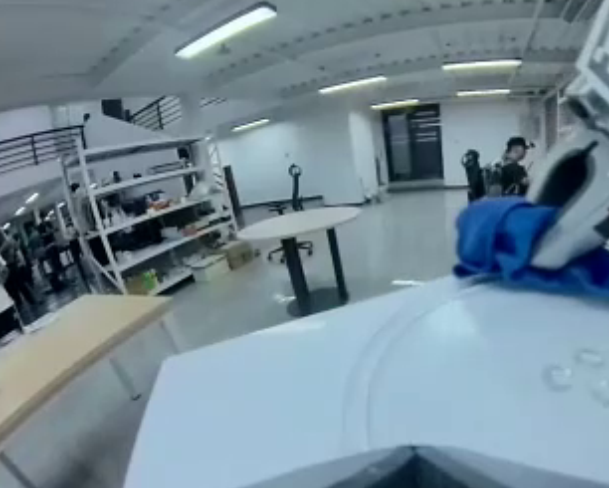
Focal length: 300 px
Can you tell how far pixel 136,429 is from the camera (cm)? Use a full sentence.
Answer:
Pixel 136,429 sits 158.3cm from the camera.
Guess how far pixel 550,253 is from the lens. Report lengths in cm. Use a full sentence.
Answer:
In this image, the depth of pixel 550,253 is roughly 16.4cm.
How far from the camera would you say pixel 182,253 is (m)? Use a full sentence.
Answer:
In camera coordinates, pixel 182,253 has a depth of 4.329m.
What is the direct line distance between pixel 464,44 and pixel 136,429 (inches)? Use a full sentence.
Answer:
From pixel 464,44 to pixel 136,429 it is 222.1in.
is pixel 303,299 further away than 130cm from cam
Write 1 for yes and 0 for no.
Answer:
1
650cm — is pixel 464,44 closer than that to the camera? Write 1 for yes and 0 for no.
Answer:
1
